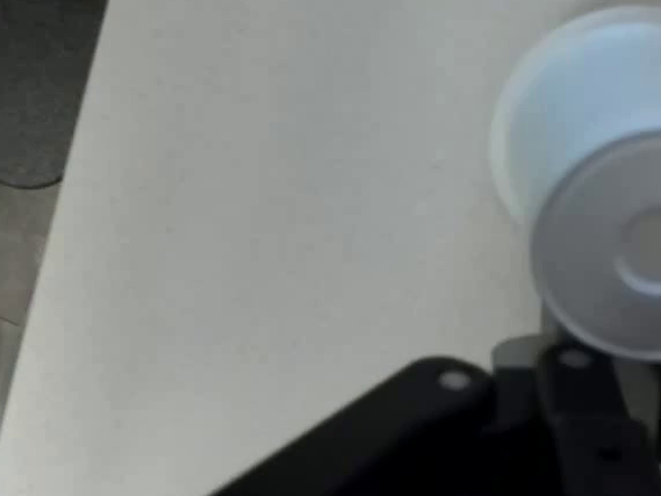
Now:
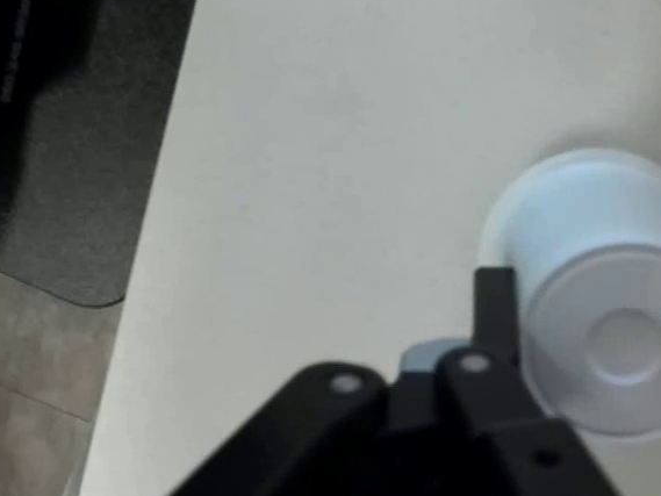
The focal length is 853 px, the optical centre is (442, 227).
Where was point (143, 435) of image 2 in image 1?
[85, 334]
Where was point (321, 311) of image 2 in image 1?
[301, 198]
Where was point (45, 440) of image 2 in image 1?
out of view
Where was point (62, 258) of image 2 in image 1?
out of view
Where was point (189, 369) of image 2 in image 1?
[142, 260]
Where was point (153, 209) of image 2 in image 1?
[101, 67]
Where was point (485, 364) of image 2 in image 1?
on the gripper
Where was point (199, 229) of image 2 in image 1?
[156, 93]
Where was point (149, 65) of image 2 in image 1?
out of view
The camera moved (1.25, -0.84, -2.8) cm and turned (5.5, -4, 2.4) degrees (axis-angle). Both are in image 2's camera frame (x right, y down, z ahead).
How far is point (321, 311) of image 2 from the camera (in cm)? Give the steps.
Match in image 1: (301, 198)
Lens distortion: small
With the camera's turn undone = (301, 198) rotated by (-5.5, 4, -2.4) degrees = (362, 285)
Parallax in x = 362 - 321 = 41 px
Pixels from centre = 362 - 442 = -80 px
Depth = (focal length * move right - pixels from centre * move ahead) / parallax = (853 * 1.25 - (-80) * (-2.8)) / 41 = (1066.25 - 224) / 41 = 842.25 / 41 = 20.5 cm
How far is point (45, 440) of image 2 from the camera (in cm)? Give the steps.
Match in image 1: out of view, so can't triangulate
Depth by eye ~ 133.0 cm
